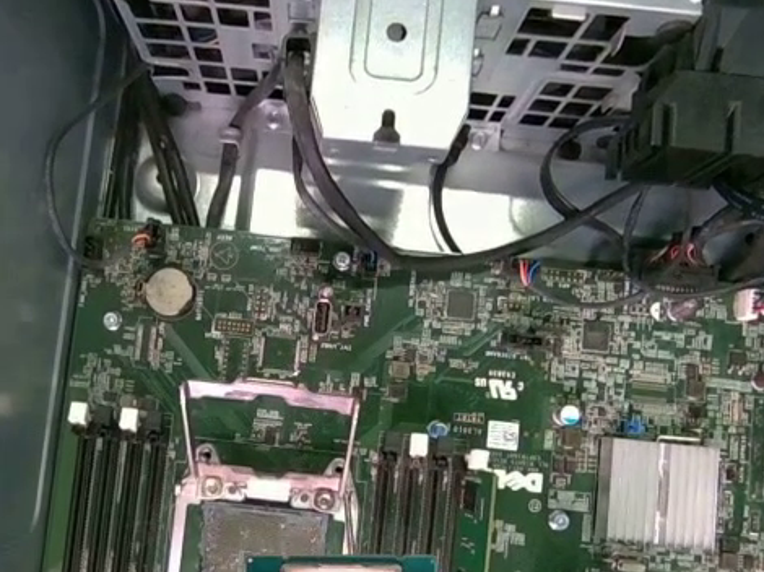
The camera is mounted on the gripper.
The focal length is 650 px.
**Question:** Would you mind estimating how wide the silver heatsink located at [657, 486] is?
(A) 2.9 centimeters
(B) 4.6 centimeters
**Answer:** B

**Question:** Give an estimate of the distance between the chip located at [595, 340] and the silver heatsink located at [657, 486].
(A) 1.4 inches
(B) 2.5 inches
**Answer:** B

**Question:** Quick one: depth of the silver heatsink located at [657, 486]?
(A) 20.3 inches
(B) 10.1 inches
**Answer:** B

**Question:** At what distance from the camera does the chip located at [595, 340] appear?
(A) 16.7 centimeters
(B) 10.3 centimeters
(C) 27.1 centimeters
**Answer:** C

